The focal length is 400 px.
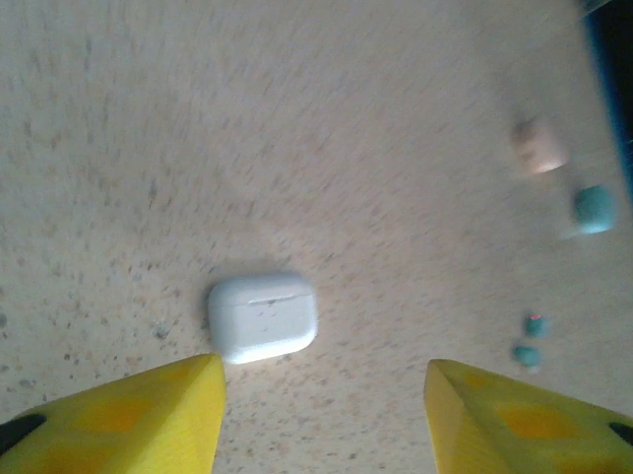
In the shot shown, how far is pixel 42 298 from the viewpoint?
174 millimetres

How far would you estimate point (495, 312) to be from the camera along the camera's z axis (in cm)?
34.1

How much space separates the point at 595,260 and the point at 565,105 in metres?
0.206

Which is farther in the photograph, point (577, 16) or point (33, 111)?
point (577, 16)

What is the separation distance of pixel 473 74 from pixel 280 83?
23.9cm

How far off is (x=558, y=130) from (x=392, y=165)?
305 mm

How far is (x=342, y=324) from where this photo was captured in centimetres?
25.5

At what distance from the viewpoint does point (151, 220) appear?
205 millimetres

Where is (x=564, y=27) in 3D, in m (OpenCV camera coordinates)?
(0.358, -0.303, 0.561)

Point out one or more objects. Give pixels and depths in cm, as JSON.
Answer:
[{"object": "pink case", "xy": [540, 146], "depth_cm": 40.3}, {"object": "teal case", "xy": [593, 208], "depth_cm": 43.8}, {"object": "shut white charging case", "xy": [262, 318], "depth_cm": 20.4}]

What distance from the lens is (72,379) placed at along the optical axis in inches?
6.83

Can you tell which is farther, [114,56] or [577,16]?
[577,16]

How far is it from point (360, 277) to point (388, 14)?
240 millimetres

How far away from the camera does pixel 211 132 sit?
233mm

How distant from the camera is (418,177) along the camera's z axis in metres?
0.323

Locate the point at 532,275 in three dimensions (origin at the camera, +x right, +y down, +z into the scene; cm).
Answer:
(21.2, 3.8, 38.4)

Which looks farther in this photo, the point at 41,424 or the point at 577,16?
the point at 577,16

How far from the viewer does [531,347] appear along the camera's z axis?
1.177 ft
